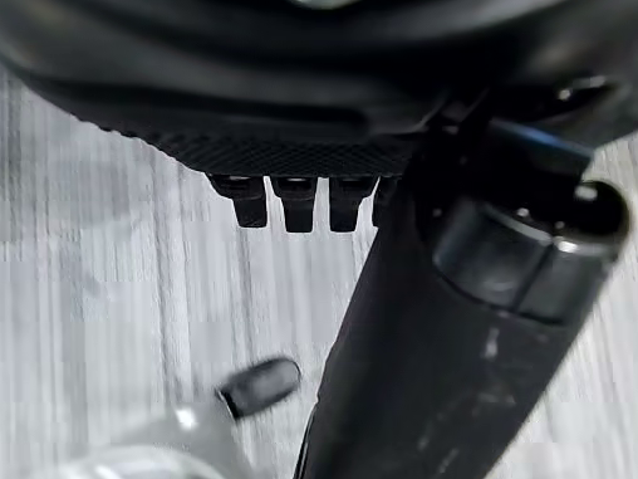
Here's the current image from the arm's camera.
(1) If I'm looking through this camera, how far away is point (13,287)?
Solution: Measured from the camera, point (13,287) is 572 mm away.
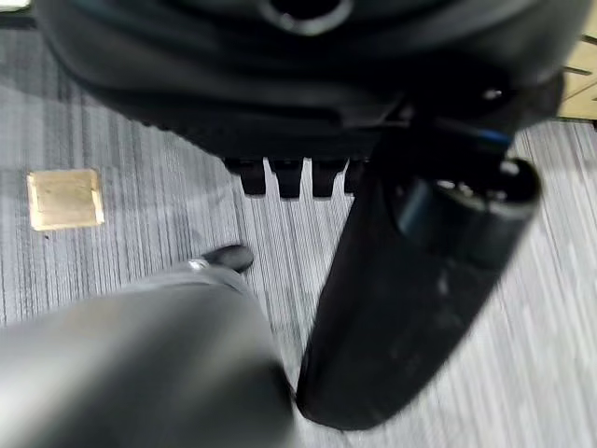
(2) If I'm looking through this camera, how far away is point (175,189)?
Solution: Measured from the camera, point (175,189) is 612 mm away.
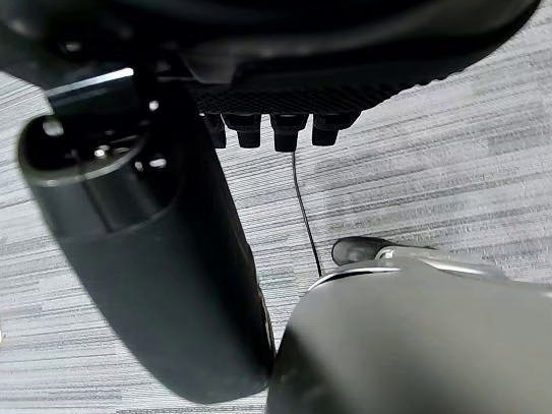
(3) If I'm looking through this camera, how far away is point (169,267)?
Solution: Measured from the camera, point (169,267) is 63 mm away.
